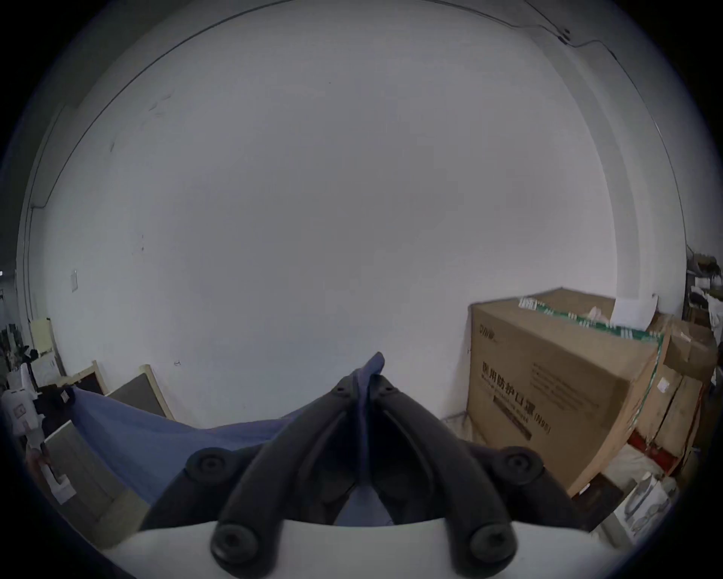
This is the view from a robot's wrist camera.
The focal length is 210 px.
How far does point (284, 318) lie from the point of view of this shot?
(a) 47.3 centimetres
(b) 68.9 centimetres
(b)
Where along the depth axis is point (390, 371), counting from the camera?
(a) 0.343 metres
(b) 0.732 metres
(b)
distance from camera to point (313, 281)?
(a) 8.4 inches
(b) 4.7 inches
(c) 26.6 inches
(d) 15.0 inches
(c)
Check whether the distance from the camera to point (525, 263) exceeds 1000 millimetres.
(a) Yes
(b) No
(b)
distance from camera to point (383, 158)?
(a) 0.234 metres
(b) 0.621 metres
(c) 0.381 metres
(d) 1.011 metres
(b)
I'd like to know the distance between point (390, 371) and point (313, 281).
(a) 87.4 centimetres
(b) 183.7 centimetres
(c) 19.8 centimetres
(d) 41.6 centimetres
(d)
